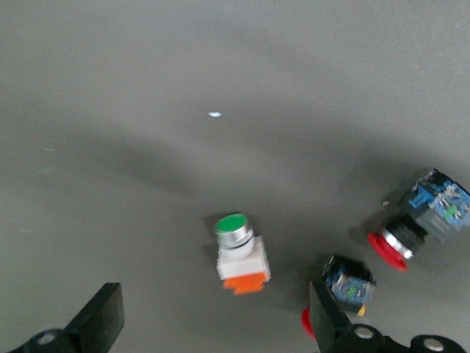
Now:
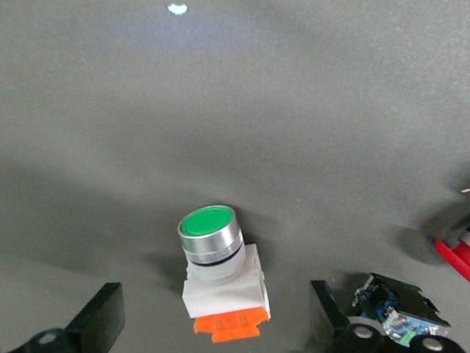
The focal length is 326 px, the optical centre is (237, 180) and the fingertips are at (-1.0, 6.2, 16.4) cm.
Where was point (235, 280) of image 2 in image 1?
[248, 257]
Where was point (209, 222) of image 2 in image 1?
[232, 224]
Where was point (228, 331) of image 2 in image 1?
[243, 288]
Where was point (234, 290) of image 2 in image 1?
[247, 263]
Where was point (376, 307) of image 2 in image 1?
[334, 273]
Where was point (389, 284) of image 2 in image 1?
[344, 260]
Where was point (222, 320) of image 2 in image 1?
[240, 281]
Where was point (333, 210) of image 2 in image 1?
[306, 217]
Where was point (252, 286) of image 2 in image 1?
[258, 260]
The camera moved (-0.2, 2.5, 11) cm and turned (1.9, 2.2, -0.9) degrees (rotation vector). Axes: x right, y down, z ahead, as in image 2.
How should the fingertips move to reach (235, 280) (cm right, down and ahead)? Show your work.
Same point in image 1: (248, 257)
Lens distortion: small
Without the rotation = (248, 257) rotated by (-1.9, -2.2, 0.9) degrees = (234, 269)
Parallax in y = 269 - 280 = -11 px
Pixels from centre = 269 - 180 = 89 px
Depth = (focal length · move down - pixels from centre · move ahead) / parallax = (326 · 2.5 - 89 · 11) / (-11) = (815 - 979) / (-11) = -164 / (-11) = 14.9 cm
Right of the camera = (x - centre x) · depth / focal length = (235 - 237) · 14.9 / 326 = -0.1 cm
Down from the camera = (y - centre y) · depth / focal length = (280 - 180) · 14.9 / 326 = 4.6 cm
From the fingertips = (right, down, depth) - fingertips = (-0.1, 4.6, 14.9) - (-1.0, 6.2, 16.4) = (0.9, -1.6, -1.5) cm
Between the fingers? maybe
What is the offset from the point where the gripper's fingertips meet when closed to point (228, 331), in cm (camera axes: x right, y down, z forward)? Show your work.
Same point in image 1: (243, 288)
Lens distortion: small
Without the rotation = (243, 288) rotated by (-1.9, -2.2, 0.9) degrees = (229, 300)
Parallax in y = 300 - 331 = -31 px
Pixels from centre = 300 - 180 = 120 px
Depth = (focal length · move down - pixels from centre · move ahead) / parallax = (326 · 2.5 - 120 · 11) / (-31) = (815 - 1320) / (-31) = -505 / (-31) = 16.3 cm
Right of the camera = (x - centre x) · depth / focal length = (228 - 237) · 16.3 / 326 = -0.5 cm
Down from the camera = (y - centre y) · depth / focal length = (331 - 180) · 16.3 / 326 = 7.6 cm
From the fingertips = (right, down, depth) - fingertips = (-0.5, 7.6, 16.3) - (-1.0, 6.2, 16.4) = (0.5, 1.4, -0.1) cm
Between the fingers? maybe
